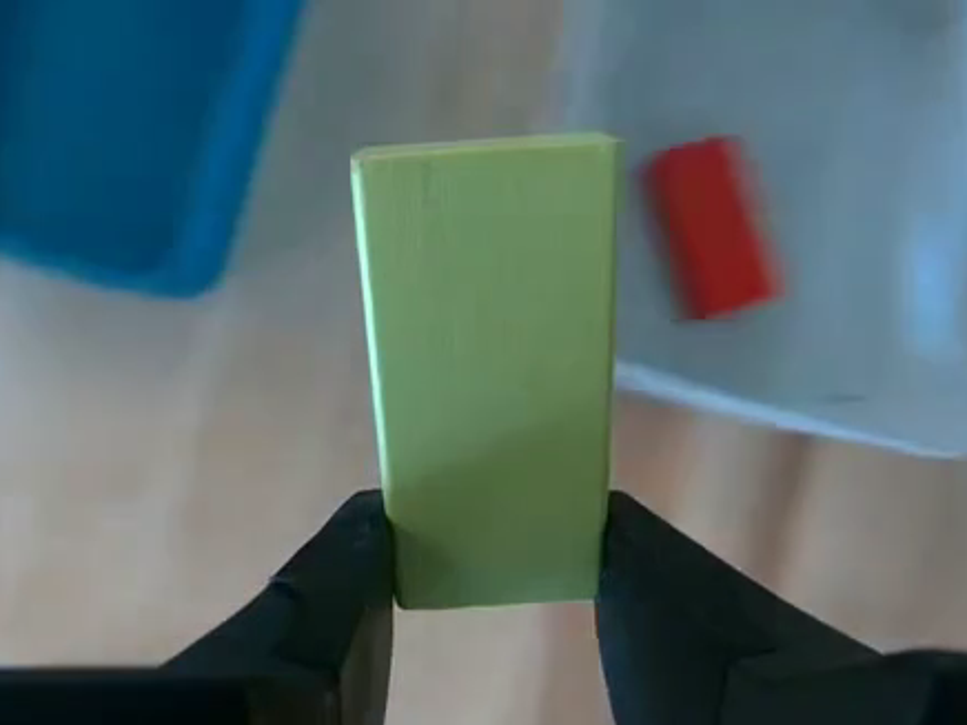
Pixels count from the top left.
| the red block near <695, 187> distance to camera | 25 centimeters |
| the red block near <695, 187> longest dimension | 6 centimeters |
| the red block near <695, 187> - width | 3 centimeters |
| object width the yellow-green block near <482, 211> | 3 centimeters |
| which nearer the blue bin or the yellow-green block near <482, 211> | the yellow-green block |
| physical length of the yellow-green block near <482, 211> | 6 centimeters |
